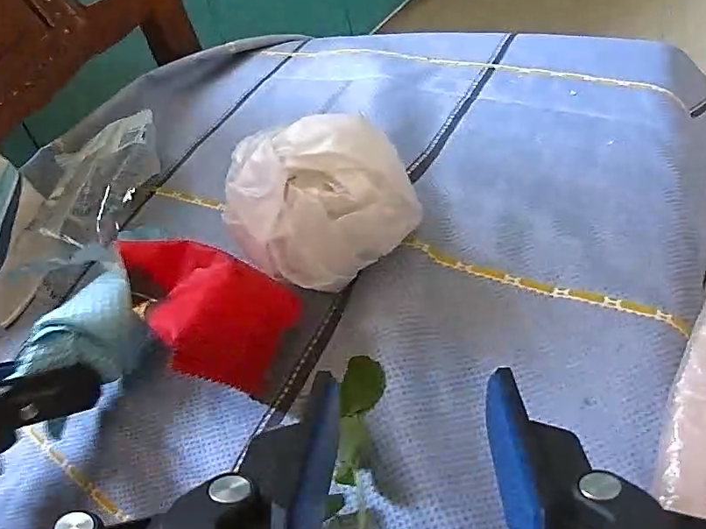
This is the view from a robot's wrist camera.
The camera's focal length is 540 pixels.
Question: Width across the crumpled white plastic bag seen at [321, 200], please. Use inches. Just the number.
Answer: 2.8

Question: Could you tell me how far apart the green leafy stem seen at [361, 454] and the crumpled white plastic bag seen at [321, 200] really are in inches? Just the number.
Answer: 3.6

Question: Depth reading at the crumpled white plastic bag seen at [321, 200] in inches? Just the number.
Answer: 7.6

Question: Give the depth of the green leafy stem seen at [361, 454] relative to the camera. Use inches. Just the number.
Answer: 6.8

